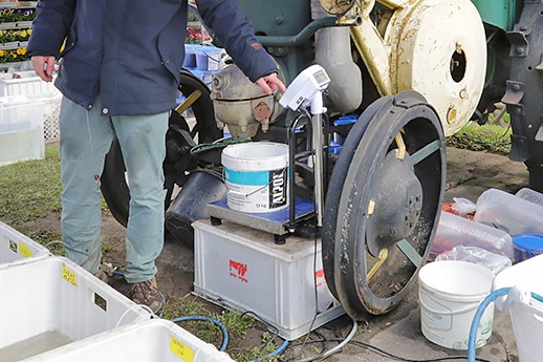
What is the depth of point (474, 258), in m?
3.02
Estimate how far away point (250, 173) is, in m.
2.82
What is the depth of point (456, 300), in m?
2.62
